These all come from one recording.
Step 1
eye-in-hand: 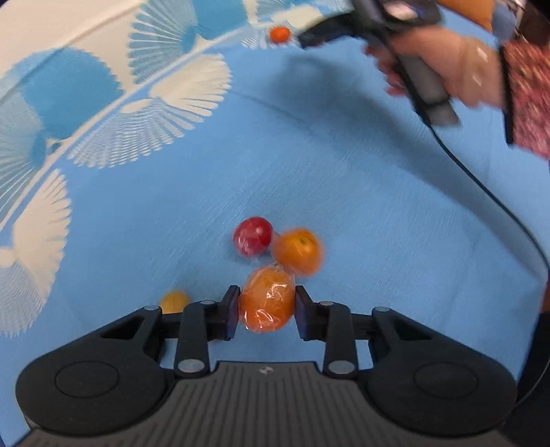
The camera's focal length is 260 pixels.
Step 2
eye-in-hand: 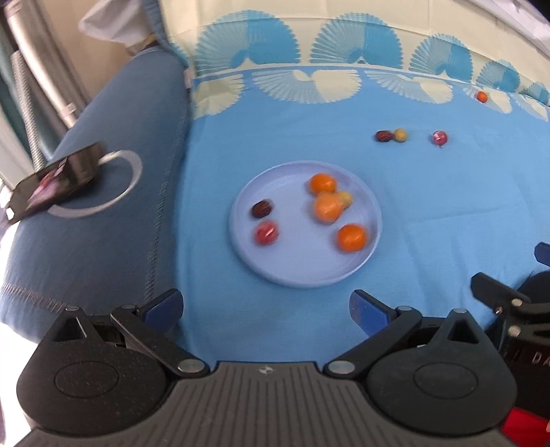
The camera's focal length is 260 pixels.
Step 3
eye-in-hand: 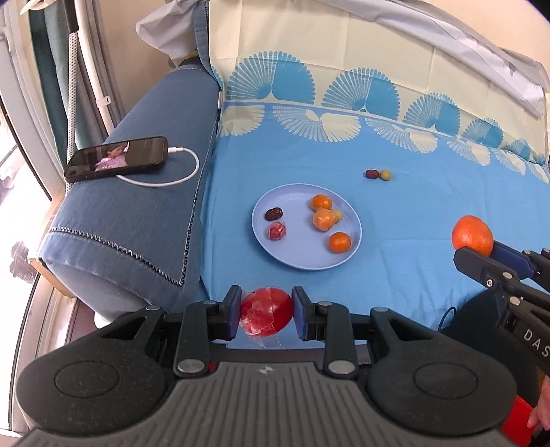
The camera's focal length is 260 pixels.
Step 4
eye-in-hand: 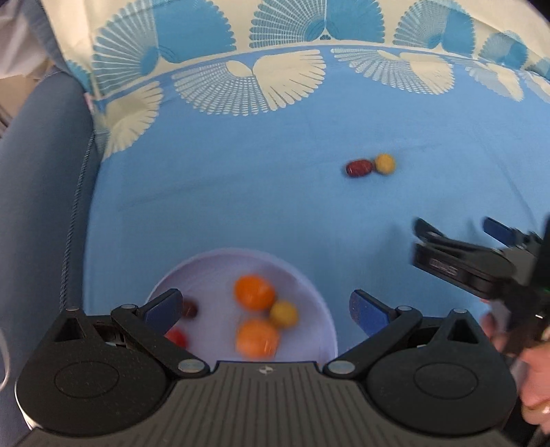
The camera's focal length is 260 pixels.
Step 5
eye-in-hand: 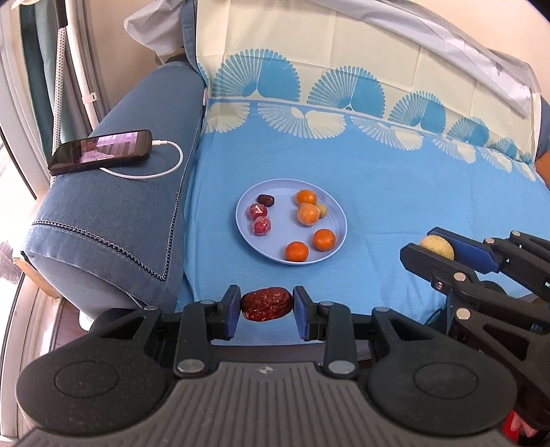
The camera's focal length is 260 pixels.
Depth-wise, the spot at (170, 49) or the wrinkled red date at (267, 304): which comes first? The wrinkled red date at (267, 304)
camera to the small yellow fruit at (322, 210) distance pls 47.2 cm
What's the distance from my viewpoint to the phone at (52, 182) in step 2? 21.8 cm
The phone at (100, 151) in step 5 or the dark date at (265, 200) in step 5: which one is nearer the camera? The phone
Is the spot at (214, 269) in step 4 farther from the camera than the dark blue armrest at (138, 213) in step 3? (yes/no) No
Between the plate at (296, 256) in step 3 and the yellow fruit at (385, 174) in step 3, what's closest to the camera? The plate
